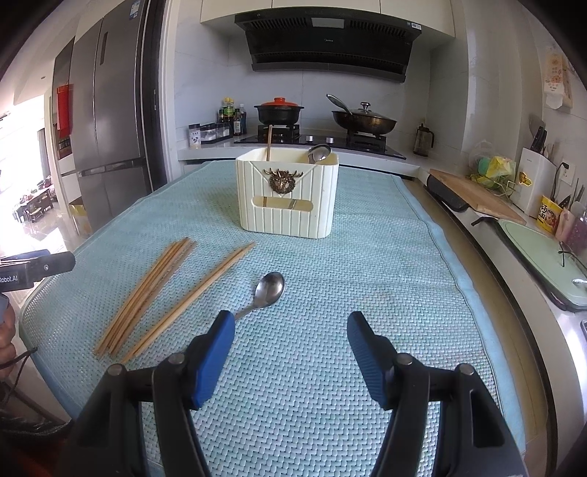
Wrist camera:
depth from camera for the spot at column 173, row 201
Around 50.8 centimeters

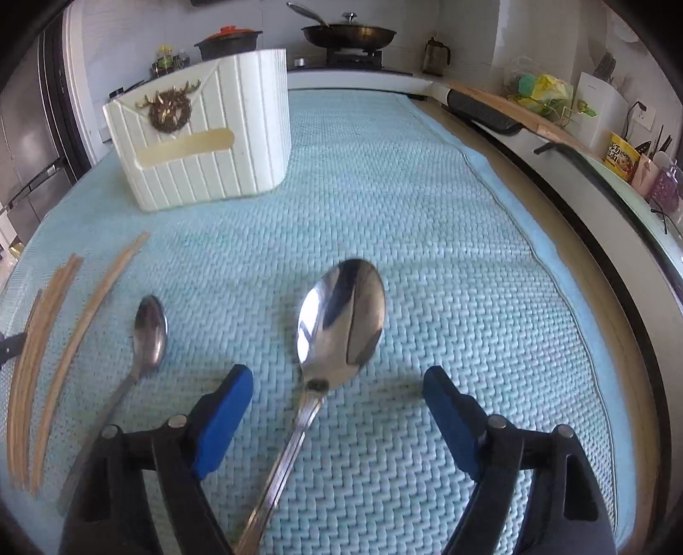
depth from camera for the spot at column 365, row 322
Around 11.5 centimeters

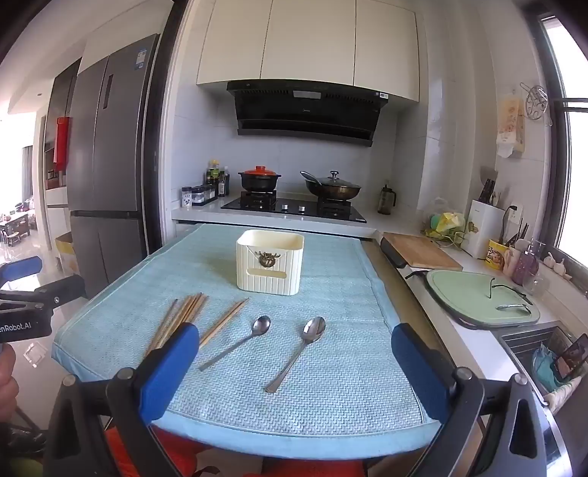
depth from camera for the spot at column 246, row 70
Around 102.5 centimeters

